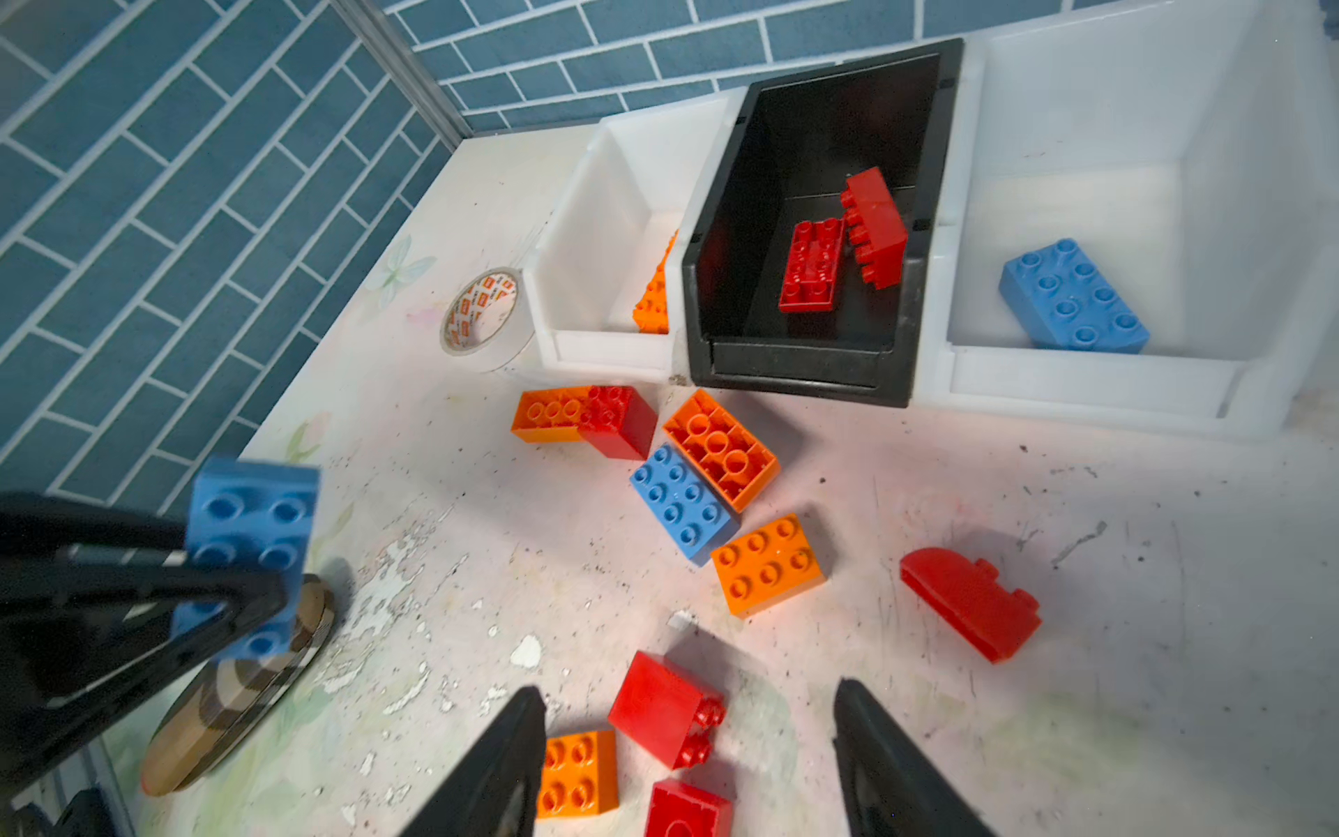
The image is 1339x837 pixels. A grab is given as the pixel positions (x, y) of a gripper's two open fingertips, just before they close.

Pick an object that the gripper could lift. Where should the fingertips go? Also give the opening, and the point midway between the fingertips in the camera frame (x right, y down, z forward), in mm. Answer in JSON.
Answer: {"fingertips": [[709, 614], [830, 524]], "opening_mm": 77, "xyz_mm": [49, 66, 246]}

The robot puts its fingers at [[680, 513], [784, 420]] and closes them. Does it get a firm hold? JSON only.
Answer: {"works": true}

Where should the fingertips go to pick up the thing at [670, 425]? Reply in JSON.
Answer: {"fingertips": [[683, 508], [769, 416]]}

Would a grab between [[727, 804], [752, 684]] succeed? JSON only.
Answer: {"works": false, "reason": "slips"}

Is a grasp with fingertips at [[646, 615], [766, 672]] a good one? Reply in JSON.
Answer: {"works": false, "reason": "slips"}

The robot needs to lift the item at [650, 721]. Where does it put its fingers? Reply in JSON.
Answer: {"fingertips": [[608, 729], [740, 666]]}

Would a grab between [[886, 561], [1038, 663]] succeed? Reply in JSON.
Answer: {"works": true}

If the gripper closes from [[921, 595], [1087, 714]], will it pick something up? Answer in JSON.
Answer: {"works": false, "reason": "finger_hits_object"}

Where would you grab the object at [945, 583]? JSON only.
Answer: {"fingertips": [[925, 638], [1001, 559]]}

